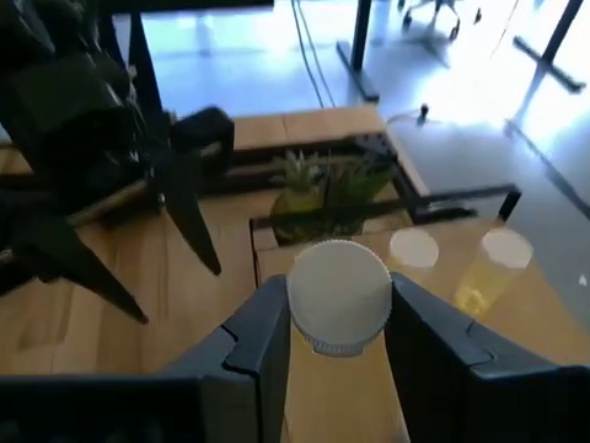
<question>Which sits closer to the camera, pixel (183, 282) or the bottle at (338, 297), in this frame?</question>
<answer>The bottle at (338, 297)</answer>
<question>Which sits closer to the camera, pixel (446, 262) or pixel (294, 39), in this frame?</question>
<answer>Pixel (446, 262)</answer>
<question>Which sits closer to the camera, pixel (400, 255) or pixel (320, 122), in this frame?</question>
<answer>Pixel (400, 255)</answer>
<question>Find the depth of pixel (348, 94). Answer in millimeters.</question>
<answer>2401 mm</answer>
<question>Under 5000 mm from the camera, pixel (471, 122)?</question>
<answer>Yep</answer>
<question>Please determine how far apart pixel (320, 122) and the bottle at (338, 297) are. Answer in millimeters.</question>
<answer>575 mm</answer>
